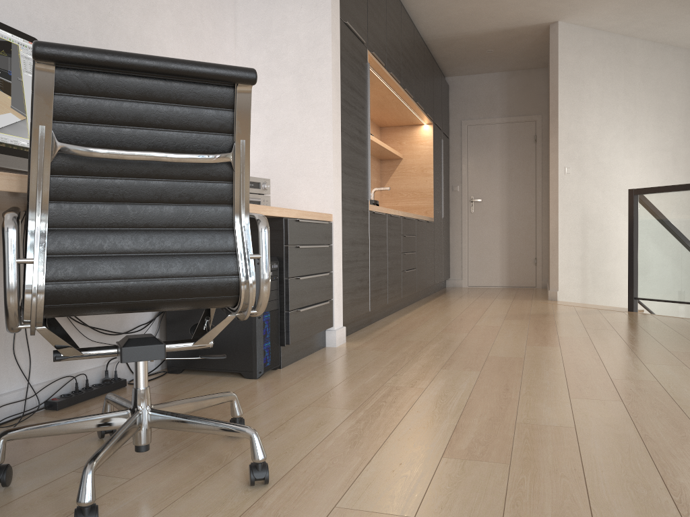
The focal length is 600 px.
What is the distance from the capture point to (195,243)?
1.44 meters

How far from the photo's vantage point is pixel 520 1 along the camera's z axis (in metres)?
5.25

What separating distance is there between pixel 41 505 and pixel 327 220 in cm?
215

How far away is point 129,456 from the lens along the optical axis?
166 cm

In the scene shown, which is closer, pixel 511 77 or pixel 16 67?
pixel 16 67

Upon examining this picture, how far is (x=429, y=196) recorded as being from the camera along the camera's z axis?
6545 mm

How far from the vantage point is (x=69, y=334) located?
7.46ft

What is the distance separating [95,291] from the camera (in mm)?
1339

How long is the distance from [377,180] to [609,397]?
15.1ft

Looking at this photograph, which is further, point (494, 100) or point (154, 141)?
point (494, 100)

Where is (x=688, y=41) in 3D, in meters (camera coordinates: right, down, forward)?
(3.66, -2.32, 6.37)

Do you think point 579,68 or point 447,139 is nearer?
point 579,68

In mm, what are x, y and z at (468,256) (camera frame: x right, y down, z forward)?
(1582, -30, 7643)

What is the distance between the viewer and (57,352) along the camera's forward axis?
1.45 meters

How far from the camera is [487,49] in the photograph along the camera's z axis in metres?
6.58

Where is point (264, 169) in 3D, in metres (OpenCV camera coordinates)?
(-0.47, -0.52, 3.48)

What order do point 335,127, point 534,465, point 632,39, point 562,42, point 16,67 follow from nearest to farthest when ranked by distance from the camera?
point 534,465 → point 16,67 → point 335,127 → point 562,42 → point 632,39

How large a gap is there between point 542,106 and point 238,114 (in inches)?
263

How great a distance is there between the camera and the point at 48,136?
1.24 meters

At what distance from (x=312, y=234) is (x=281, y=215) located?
1.26 feet

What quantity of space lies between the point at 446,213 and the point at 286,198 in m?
4.30

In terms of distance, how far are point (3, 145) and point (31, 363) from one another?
30.4 inches

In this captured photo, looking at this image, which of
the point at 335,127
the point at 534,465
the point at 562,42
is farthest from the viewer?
the point at 562,42
